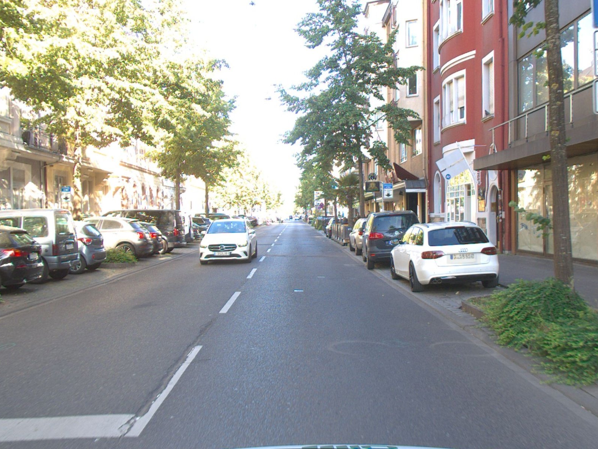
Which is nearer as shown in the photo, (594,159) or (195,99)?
(594,159)

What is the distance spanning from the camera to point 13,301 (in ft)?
40.5

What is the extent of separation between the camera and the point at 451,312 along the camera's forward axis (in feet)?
32.5

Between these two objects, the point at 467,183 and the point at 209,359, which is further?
the point at 467,183

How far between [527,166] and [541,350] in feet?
45.6

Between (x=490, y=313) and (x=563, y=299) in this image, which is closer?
(x=563, y=299)

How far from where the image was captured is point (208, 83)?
71.6ft

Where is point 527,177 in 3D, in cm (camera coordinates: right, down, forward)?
(742, -147, 1941)

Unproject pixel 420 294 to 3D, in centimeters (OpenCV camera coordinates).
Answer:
(245, 135, 1211)

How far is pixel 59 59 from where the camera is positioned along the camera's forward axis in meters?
11.2

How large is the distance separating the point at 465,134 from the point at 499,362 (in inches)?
780

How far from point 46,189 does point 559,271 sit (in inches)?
1091

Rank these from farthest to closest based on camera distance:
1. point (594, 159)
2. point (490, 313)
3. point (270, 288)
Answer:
point (594, 159), point (270, 288), point (490, 313)

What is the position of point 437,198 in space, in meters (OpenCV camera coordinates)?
(7.30, -1.31, 31.64)

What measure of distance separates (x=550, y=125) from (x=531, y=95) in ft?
43.2

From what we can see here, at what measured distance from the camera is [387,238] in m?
18.5

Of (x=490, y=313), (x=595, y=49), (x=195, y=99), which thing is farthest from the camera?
(x=195, y=99)

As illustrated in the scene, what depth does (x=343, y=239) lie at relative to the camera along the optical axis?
33.1 metres

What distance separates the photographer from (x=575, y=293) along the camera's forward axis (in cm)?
775

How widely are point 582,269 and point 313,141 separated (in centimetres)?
2290

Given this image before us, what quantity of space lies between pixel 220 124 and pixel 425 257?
89.2 ft

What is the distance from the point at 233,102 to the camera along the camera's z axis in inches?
1590

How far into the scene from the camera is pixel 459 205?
1057 inches
